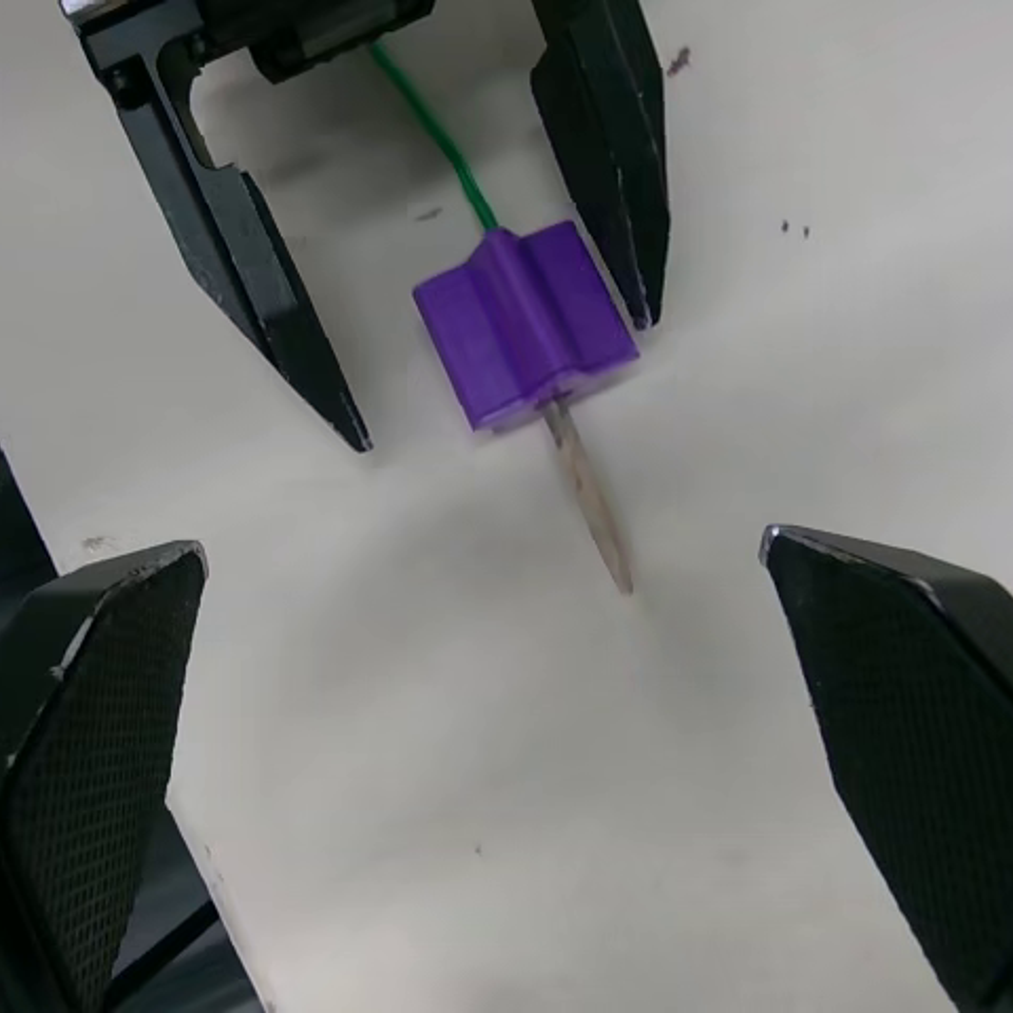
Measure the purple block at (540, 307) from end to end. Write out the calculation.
Physical size ≈ 3.3 cm
Opposite edges: (442, 357), (601, 278)
Size in pixels = √((601 − 442)² + (357 − 278)²) = 178 px
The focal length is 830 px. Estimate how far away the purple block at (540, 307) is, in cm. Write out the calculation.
Depth = focal length × physical size ÷ size in pixels = 830 × 3.3 ÷ 178 = 15.4 cm
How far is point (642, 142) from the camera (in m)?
0.139
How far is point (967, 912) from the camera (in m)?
0.067
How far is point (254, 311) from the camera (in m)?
0.140
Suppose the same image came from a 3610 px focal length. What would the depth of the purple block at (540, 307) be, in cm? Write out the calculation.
Depth = focal length × physical size ÷ size in pixels = 3610 × 3.3 ÷ 178 = 66.9 cm
